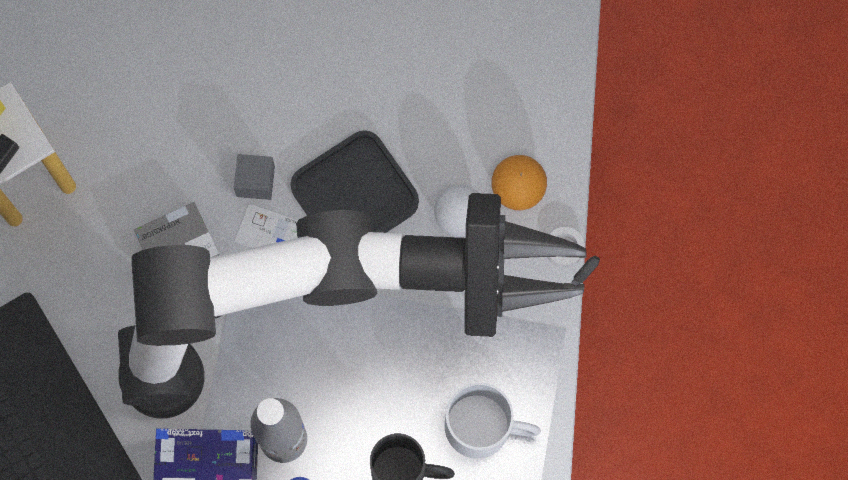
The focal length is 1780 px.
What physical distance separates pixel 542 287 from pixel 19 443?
0.725m

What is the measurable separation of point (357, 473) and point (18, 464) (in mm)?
419

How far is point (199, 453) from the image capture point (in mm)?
2149

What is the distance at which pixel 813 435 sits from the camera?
9.415 ft

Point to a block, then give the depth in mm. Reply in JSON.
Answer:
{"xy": [254, 176], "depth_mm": 2268}

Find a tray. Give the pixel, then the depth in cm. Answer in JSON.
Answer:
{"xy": [357, 182], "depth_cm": 231.1}

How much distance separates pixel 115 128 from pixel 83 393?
352 mm

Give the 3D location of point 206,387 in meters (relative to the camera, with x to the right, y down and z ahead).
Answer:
(-0.274, 0.186, 2.248)

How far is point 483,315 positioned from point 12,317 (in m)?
0.673

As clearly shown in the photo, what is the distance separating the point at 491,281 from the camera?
1.888m

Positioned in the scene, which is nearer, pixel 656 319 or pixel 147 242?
pixel 147 242

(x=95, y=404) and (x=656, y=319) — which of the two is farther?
(x=656, y=319)

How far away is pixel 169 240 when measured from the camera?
89.02 inches

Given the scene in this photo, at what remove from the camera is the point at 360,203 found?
2305mm

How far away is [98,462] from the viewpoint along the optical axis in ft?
7.255

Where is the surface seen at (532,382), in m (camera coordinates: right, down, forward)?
(0.137, 0.180, 2.253)

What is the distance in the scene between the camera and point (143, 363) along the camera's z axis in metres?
2.023

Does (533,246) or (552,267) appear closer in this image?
(533,246)

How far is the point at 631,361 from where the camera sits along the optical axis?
113.99 inches
